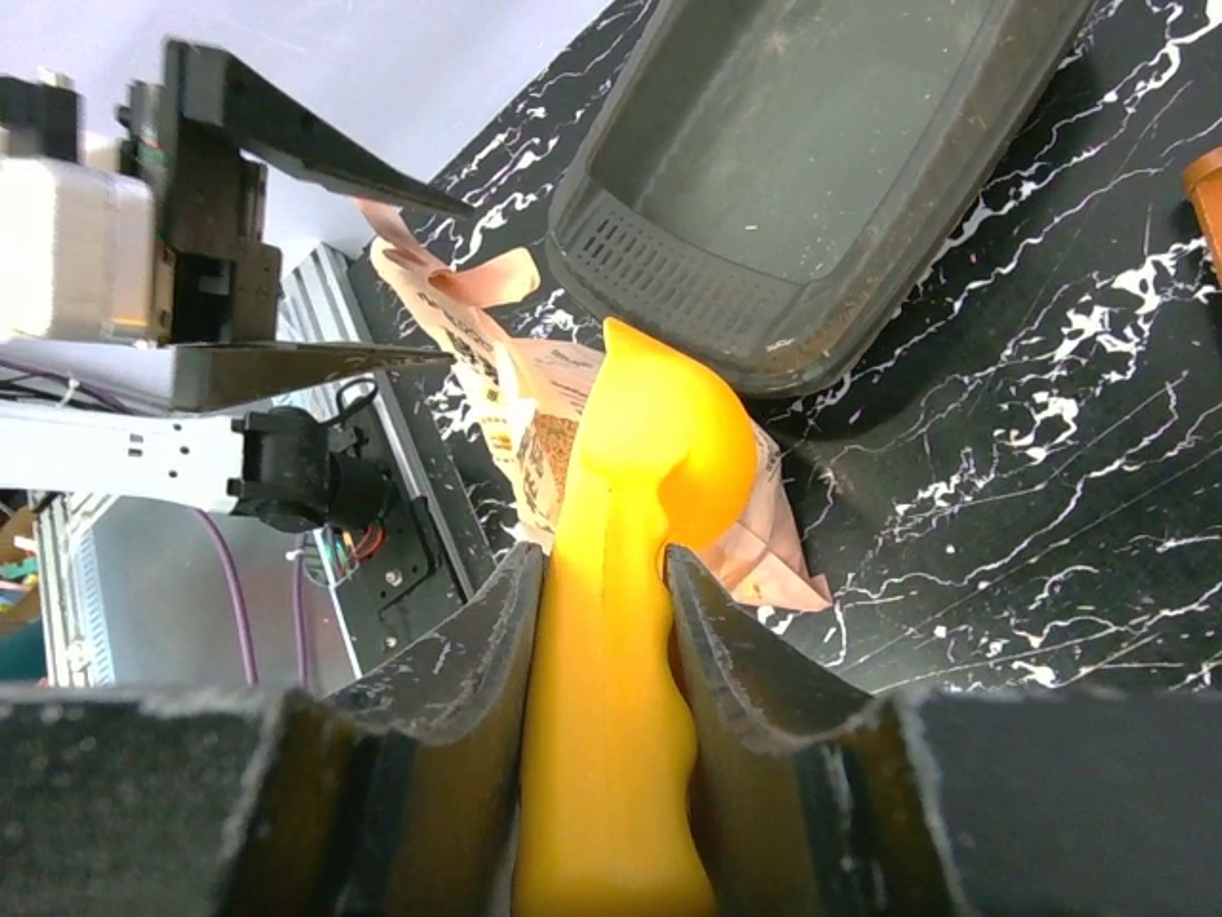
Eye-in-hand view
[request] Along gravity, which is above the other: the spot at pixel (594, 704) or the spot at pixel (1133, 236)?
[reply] The spot at pixel (594, 704).
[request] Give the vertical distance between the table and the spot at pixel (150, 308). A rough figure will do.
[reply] 0.37 metres.
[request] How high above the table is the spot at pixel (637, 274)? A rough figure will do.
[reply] 0.08 metres.
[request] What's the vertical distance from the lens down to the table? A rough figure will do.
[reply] 0.48 metres.
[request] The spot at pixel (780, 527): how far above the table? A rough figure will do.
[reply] 0.03 metres.
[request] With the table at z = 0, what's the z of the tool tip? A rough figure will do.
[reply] 0.35 metres.
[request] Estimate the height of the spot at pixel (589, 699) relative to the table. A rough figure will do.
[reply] 0.40 metres.
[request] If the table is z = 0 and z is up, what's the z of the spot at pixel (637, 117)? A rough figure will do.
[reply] 0.06 metres.
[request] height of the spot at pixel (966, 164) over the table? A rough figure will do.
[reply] 0.08 metres.
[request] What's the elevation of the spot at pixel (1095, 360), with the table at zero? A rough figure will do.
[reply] 0.00 metres.
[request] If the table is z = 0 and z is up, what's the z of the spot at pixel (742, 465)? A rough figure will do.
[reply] 0.31 metres.
